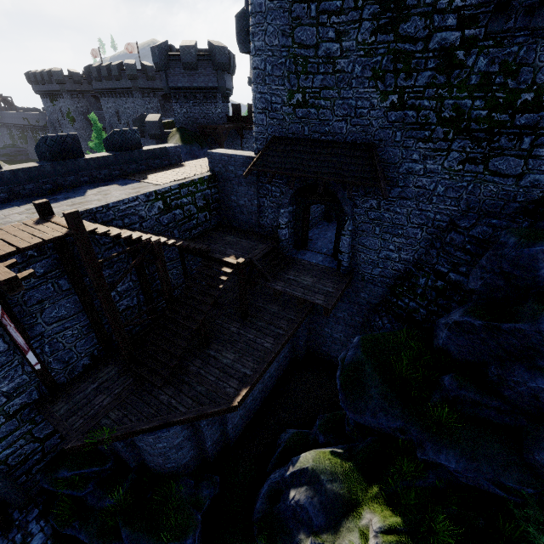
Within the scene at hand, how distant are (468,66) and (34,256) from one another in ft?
46.4

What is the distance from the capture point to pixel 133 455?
10086 mm

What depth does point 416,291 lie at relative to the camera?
11.0 meters

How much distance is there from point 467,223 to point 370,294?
16.0ft

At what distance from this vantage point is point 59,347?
985 cm

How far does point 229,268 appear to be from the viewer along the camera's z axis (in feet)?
39.1

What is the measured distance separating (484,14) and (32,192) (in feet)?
52.3

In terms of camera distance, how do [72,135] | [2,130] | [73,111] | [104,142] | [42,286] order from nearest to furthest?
[42,286] < [72,135] < [104,142] < [73,111] < [2,130]

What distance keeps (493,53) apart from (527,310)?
7.01m

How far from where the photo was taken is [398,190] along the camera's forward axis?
10242 mm

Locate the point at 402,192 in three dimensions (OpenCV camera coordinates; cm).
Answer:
(489, -298, 1019)

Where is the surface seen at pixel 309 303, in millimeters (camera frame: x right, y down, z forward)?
(2012, 1696, 14469)

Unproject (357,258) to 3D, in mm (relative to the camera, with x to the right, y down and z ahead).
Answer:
(3891, -600, 12391)

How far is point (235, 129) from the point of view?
28266mm

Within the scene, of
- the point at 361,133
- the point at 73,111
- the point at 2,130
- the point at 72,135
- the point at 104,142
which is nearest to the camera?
the point at 361,133

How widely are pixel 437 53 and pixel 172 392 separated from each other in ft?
46.1

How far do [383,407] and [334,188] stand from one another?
834cm

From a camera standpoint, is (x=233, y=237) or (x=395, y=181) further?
(x=233, y=237)

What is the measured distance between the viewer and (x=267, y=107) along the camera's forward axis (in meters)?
11.4

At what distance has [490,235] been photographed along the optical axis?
880 centimetres

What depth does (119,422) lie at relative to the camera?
9188 mm

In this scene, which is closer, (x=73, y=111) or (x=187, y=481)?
(x=187, y=481)

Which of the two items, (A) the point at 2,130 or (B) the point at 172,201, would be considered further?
(A) the point at 2,130
